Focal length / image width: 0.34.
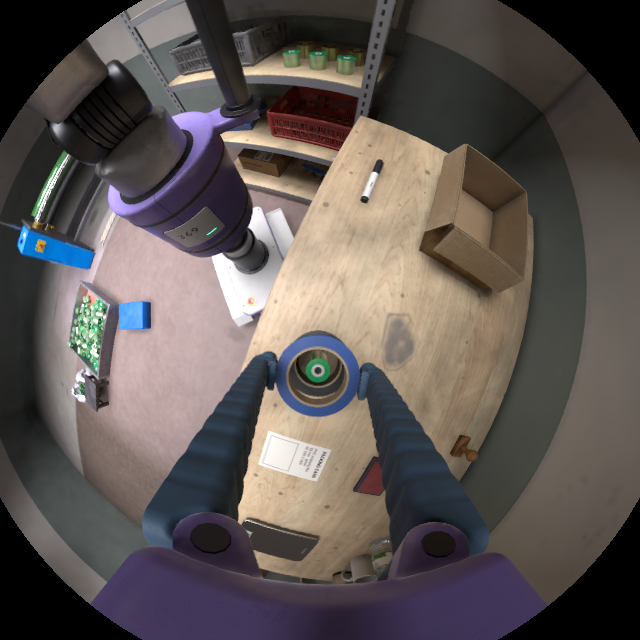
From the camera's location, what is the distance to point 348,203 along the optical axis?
425 millimetres

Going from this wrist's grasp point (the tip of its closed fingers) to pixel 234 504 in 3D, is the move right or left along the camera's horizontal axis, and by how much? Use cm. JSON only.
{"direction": "left", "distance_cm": 2.7}

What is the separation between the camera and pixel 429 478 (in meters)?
0.061

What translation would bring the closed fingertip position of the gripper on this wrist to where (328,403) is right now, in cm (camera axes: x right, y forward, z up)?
(1.5, -1.4, -3.6)

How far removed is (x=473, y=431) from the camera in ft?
1.379

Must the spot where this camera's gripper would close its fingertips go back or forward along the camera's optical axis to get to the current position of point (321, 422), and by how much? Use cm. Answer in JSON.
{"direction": "forward", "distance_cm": 12.3}

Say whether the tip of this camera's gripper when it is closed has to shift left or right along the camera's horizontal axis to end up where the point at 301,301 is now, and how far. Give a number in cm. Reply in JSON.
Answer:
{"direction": "left", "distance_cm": 3.2}

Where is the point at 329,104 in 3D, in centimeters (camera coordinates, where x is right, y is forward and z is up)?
(4.8, 74.0, 109.8)

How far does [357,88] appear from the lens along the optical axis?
1.281ft

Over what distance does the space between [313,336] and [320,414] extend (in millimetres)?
107

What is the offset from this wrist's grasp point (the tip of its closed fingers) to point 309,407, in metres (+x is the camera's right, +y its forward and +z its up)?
(-0.011, -0.014, -0.042)

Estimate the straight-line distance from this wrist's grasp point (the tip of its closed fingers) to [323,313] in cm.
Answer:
15.5

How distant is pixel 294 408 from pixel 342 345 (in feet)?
0.351

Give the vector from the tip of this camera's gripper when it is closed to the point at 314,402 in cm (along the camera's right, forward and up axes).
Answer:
(-0.4, -0.5, -3.8)

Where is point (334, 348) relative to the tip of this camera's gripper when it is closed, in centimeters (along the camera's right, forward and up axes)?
(2.2, -1.2, 3.9)

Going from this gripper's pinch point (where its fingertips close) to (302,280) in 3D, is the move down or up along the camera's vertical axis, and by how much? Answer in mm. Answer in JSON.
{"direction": "up", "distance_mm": 152}

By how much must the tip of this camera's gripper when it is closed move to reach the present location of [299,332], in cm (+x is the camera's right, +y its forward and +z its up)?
(-3.6, 12.6, 5.1)

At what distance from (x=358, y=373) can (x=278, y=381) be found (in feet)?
0.347

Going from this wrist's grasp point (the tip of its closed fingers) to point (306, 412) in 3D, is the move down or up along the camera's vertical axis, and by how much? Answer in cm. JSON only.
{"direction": "down", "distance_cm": 4.9}

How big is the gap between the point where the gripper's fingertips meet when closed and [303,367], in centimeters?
12.9
